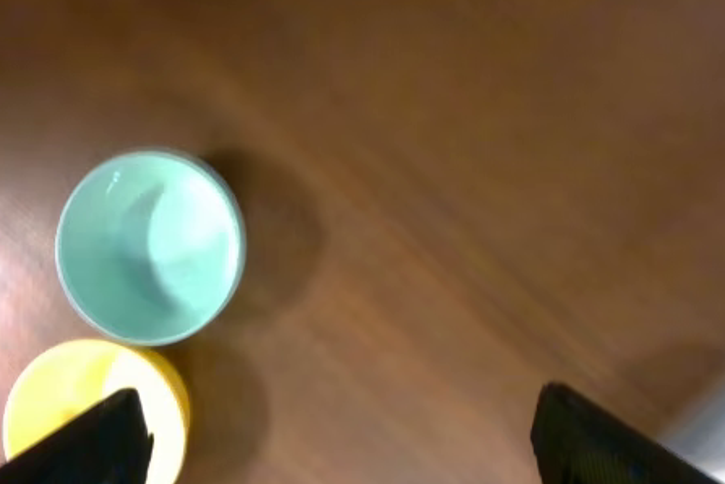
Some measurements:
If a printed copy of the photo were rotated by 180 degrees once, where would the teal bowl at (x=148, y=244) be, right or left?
right

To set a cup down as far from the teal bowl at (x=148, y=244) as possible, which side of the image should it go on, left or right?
right

